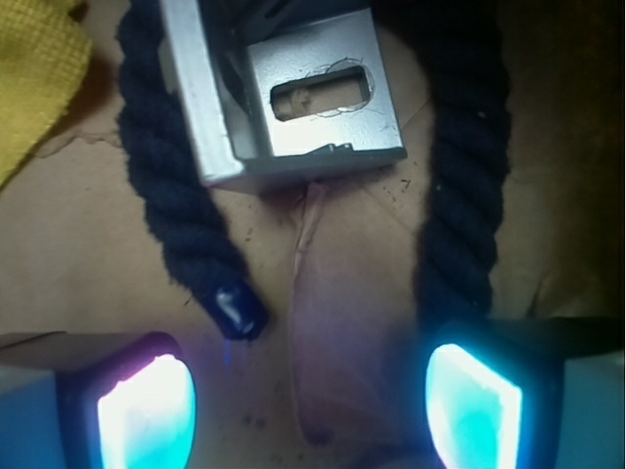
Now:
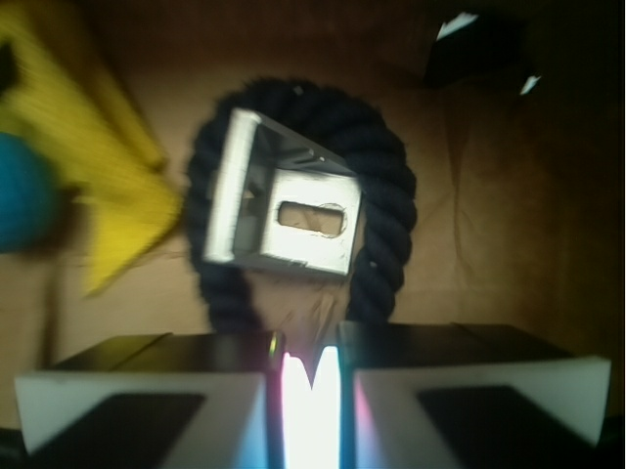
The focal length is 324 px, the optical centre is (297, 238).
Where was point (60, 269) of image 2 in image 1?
out of view
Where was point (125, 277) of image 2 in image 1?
[28, 173]
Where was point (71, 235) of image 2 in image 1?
out of view
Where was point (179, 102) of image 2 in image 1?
out of view
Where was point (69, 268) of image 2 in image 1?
out of view
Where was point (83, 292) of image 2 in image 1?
out of view
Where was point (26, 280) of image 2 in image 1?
out of view
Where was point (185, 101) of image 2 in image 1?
out of view
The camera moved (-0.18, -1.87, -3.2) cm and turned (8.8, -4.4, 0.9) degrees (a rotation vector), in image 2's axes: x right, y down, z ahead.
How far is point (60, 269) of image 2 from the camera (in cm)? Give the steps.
Match in image 1: out of view, so can't triangulate
Depth by eye ≈ 12.3 cm
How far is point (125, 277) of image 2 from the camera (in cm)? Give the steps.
Match in image 1: (28, 173)
Lens distortion: too large to triangulate
Depth by eye ≈ 12.5 cm
